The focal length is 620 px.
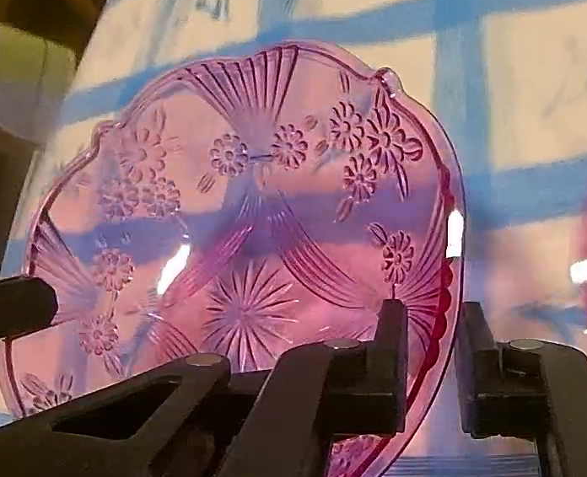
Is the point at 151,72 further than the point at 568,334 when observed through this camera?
Yes

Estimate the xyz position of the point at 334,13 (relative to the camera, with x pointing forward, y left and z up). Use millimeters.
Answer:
(354, -21, 131)

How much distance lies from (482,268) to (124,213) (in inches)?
5.66

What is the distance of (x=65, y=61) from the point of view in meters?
0.86

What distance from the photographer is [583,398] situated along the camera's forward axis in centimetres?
7.6

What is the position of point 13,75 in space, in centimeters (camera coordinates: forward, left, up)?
(81.6, 40.7, 21.4)

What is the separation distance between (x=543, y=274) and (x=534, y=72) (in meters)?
0.10

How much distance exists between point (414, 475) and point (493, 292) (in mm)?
80

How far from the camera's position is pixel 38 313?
0.22 m

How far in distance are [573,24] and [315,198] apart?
16.2cm

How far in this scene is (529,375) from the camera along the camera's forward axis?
0.09 meters

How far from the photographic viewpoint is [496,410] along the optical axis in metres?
0.09

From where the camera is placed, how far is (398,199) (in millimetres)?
193

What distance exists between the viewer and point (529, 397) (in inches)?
3.43

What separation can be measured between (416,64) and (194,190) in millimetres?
140

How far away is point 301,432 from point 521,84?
9.52 inches

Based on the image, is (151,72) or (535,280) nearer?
(535,280)

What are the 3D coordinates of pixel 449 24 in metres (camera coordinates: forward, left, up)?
(0.307, -0.079, 0.111)

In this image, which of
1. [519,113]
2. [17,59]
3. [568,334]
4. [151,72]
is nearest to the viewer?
[568,334]

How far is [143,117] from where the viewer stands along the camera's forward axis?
233 mm

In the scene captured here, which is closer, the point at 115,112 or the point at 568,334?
the point at 568,334

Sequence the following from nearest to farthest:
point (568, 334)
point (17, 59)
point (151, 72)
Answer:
1. point (568, 334)
2. point (151, 72)
3. point (17, 59)

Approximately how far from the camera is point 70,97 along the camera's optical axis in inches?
18.73
